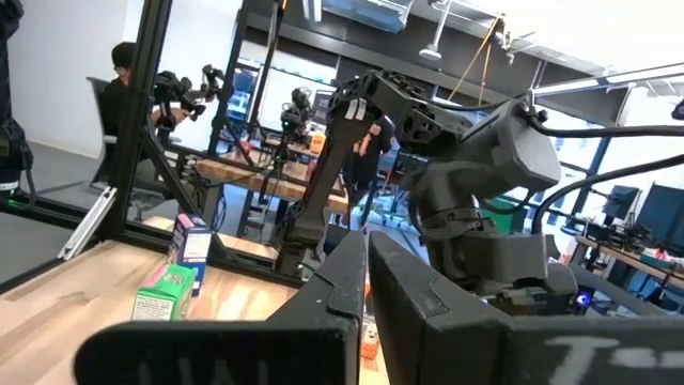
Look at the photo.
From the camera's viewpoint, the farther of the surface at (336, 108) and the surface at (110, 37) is the surface at (110, 37).
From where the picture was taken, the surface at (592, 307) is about 3.32m away.
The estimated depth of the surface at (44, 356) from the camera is 0.39m.
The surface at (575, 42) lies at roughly 3.88m from the camera.
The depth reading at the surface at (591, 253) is 3.52m.
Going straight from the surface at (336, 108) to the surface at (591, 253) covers 3.98m.
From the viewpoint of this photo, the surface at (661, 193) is 3.50m away.
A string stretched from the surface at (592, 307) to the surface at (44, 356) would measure 4.14m.
